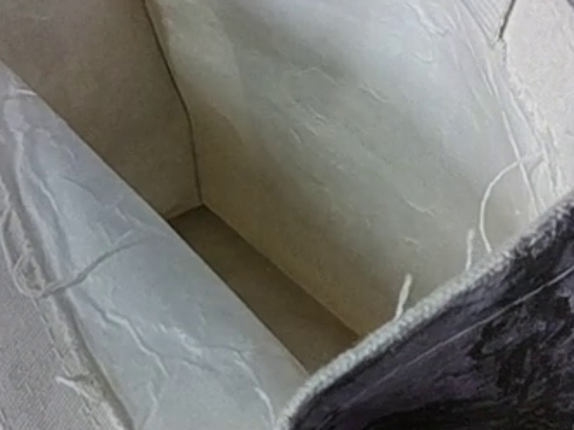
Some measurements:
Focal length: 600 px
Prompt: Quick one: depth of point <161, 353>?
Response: The depth at point <161, 353> is 5.7 in.

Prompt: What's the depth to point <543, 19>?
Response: From where the picture was taken, point <543, 19> is about 5.0 in away.

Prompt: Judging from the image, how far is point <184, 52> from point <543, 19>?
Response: A straight line from point <184, 52> to point <543, 19> would be 9.4 in long.

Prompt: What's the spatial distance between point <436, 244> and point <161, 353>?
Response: The distance separating point <436, 244> and point <161, 353> is roughly 5.7 in.

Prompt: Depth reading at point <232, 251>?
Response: Point <232, 251> has a depth from the camera of 16.2 in.

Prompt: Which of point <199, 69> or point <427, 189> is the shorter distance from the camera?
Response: Between point <199, 69> and point <427, 189>, the one closer to the camera is point <427, 189>.

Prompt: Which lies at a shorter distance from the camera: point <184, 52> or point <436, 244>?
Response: The nearer to the camera, of point <184, 52> and point <436, 244>, is point <436, 244>.

